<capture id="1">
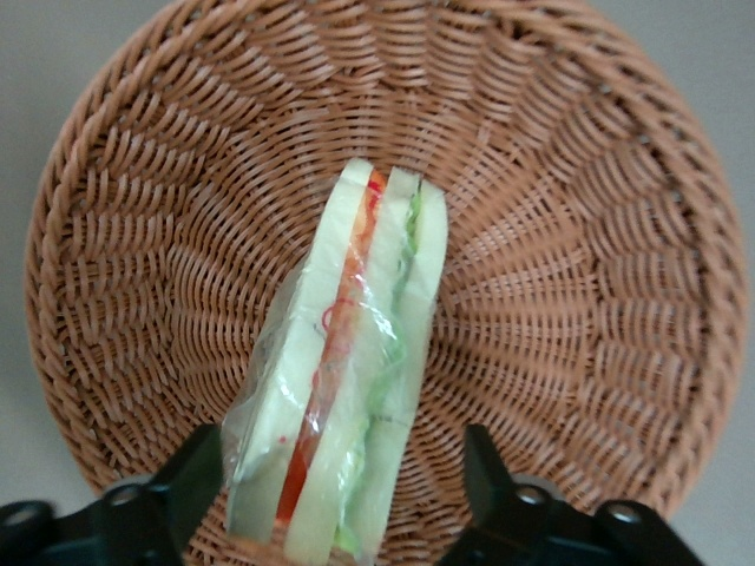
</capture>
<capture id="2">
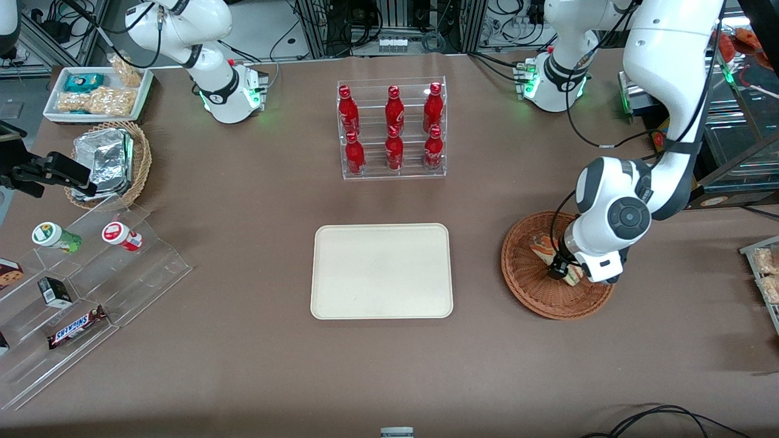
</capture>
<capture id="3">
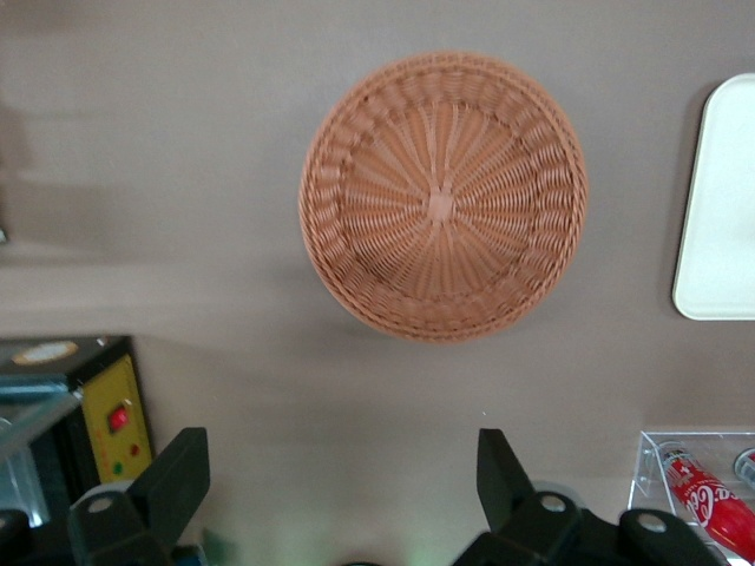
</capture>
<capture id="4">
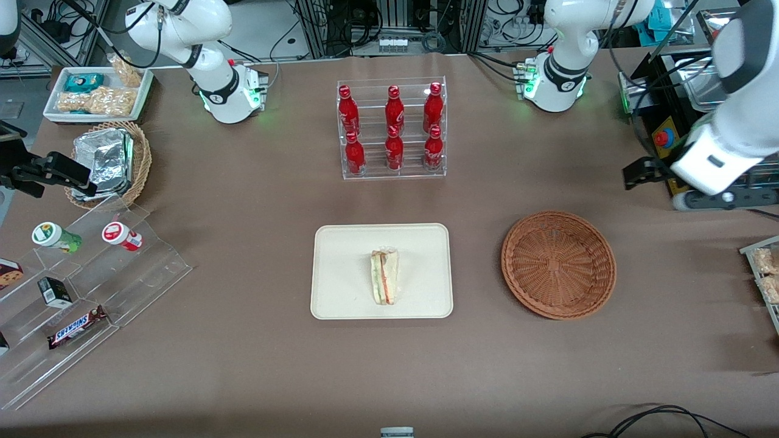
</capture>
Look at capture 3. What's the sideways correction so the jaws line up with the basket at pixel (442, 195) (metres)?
Something like 0.083 metres to the right.

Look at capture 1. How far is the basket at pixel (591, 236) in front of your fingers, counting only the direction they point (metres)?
0.055 metres.

